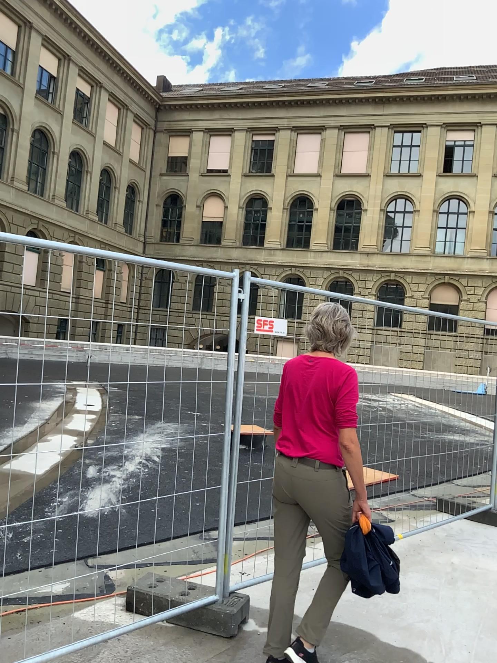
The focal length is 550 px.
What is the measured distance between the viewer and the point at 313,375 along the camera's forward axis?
2.57 meters

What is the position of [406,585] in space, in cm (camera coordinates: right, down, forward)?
(107, 175, 378)

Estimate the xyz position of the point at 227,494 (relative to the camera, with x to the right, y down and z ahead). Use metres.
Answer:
(-0.12, 0.92, 3.07)

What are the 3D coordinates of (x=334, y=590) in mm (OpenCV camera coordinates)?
(405, 1253, 2648)

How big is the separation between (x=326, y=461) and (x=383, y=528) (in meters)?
0.43

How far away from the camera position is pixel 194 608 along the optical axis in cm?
300

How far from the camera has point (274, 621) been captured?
2.57 m

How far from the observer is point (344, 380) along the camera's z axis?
2.54m

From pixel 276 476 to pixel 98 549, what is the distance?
72.5 inches

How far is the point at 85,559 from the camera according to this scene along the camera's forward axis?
12.3ft

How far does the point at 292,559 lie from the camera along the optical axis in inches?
106

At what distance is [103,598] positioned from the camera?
3242 millimetres

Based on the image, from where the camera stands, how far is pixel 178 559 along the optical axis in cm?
389

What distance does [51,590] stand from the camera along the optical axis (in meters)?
3.28
